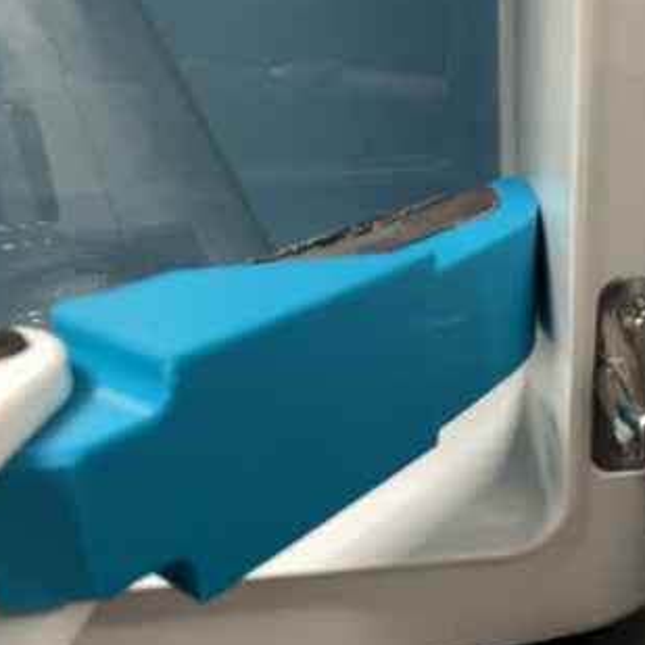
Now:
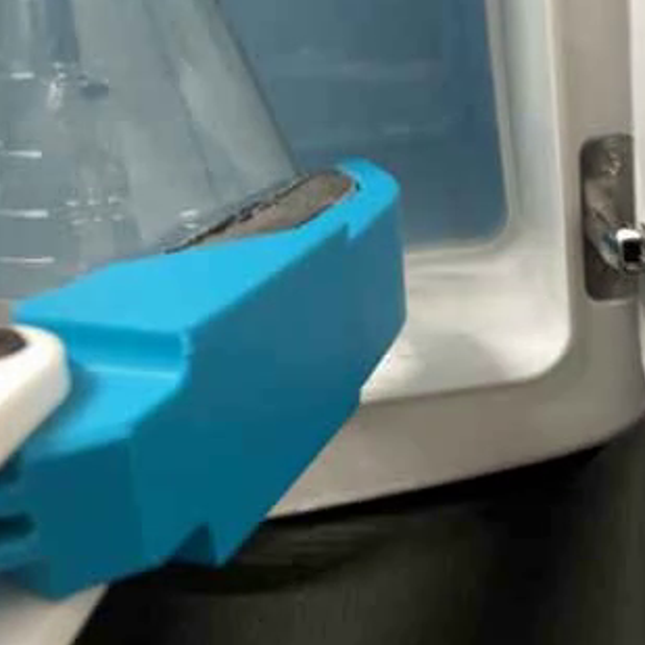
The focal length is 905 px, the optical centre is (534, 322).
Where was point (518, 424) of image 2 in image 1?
[494, 606]
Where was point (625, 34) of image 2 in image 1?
out of view
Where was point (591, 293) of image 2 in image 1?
[597, 461]
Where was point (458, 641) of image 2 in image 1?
out of view
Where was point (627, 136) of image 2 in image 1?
out of view
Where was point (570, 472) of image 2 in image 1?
out of view
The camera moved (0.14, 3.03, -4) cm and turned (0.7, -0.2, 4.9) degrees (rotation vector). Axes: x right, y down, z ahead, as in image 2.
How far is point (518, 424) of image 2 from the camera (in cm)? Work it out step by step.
In image 1: (494, 606)
Lens distortion: small
With the camera's turn undone = (494, 606) rotated by (-0.7, 0.2, -4.9) degrees = (522, 620)
Shift in y = 620 - 424 = 196 px
Pixels from centre = 620 - 322 = 298 px
Depth = (focal length * move down - pixels from centre * move ahead) / shift = (905 * 3.03 - 298 * (-4)) / 196 = (2742.15 - (-1192)) / 196 = 3934.15 / 196 = 20.1 cm
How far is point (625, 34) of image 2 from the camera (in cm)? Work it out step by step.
In image 1: out of view, so can't triangulate
Depth by eye ≈ 16.9 cm
